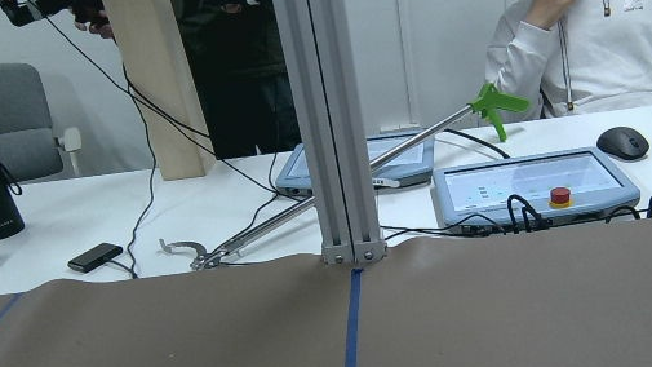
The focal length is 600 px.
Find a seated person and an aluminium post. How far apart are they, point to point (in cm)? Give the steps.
Seated person: at (604, 29), depth ≈ 150.3 cm
Aluminium post: at (332, 106), depth ≈ 56.8 cm
Difference across the image ≈ 71.0 cm
Depth difference = 150.3 - 56.8 = 93.5 cm
Total distance = √(difference across the image² + depth difference²) = √(71.0² + 93.5²) = 117.4 cm
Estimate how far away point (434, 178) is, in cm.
104.0
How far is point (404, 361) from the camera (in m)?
0.512
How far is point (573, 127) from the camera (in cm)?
125.9
